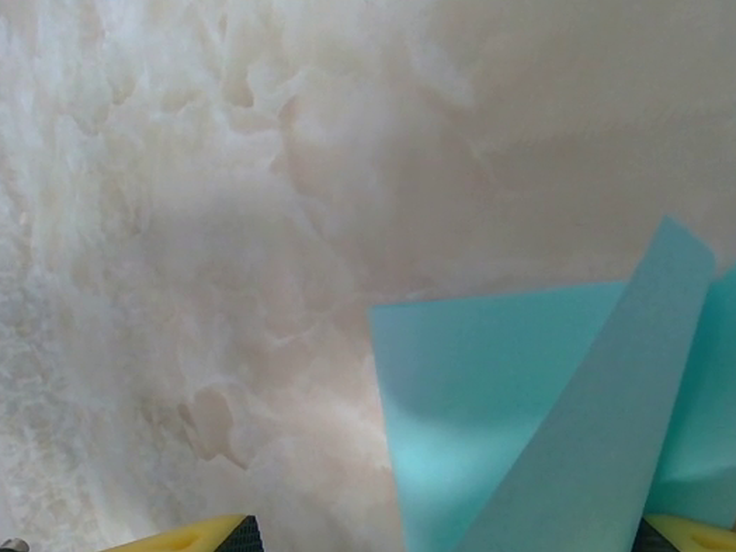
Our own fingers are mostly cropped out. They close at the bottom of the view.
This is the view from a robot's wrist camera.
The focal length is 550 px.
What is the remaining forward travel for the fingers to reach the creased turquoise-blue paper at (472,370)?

Close to 2.6 centimeters.

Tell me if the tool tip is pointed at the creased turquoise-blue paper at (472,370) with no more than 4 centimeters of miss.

Yep

